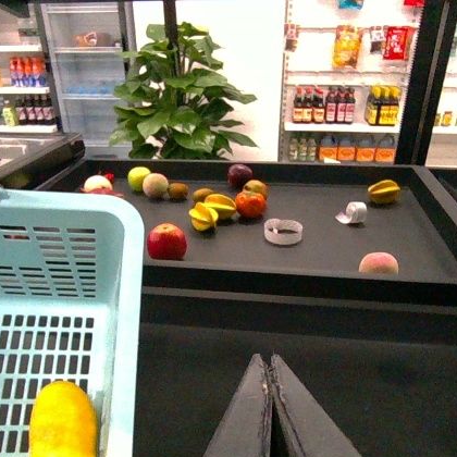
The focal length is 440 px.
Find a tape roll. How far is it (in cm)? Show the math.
Location: (280, 231)
Opposite edges: (264, 232), (301, 232)
Apparent size = 301 − 264 = 37 px
True size ≈ 9.5 cm
Depth = focal length × true size / apparent size = 440 × 9.5 / 37 = 113.0 cm
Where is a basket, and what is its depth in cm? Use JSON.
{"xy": [7, 293], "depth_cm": 49.8}
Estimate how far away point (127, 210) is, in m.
0.38
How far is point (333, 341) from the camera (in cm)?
77.6
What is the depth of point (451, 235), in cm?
104.1
